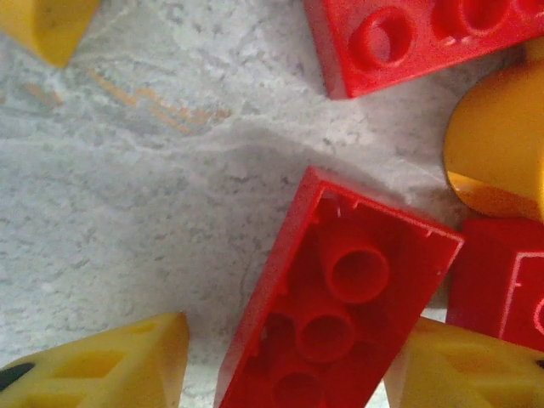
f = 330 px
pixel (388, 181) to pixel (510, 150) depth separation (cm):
2.4
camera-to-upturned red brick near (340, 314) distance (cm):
6.9
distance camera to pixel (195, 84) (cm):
7.7
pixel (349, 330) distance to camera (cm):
7.1
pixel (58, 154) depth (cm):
8.0
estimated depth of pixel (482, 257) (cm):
8.0
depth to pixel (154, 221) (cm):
8.6
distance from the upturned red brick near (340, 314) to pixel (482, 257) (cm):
4.0
